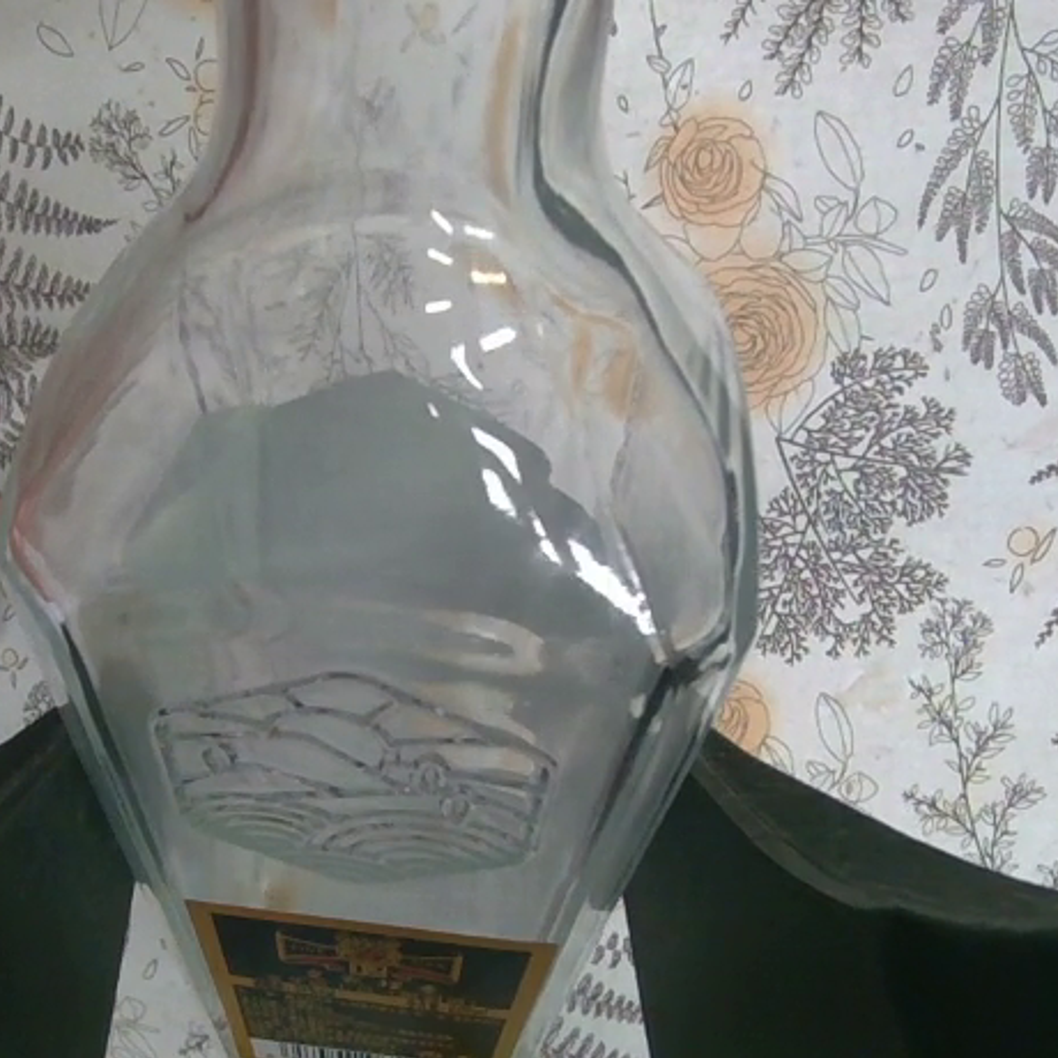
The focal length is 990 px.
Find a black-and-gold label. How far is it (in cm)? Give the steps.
Position in the image: (355, 999)
Endpoints: (215, 981), (525, 1018)
Size in the image = √((525 - 215)² + (1018 - 981)²) = 312 px
Real size ≈ 4.1 cm
Distance = focal length · real size / size in the image = 990 · 4.1 / 312 = 13.0 cm
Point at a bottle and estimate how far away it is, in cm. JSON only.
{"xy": [376, 516], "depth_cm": 8.4}
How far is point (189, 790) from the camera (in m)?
0.098
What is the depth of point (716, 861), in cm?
9.2
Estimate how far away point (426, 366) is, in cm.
8.4
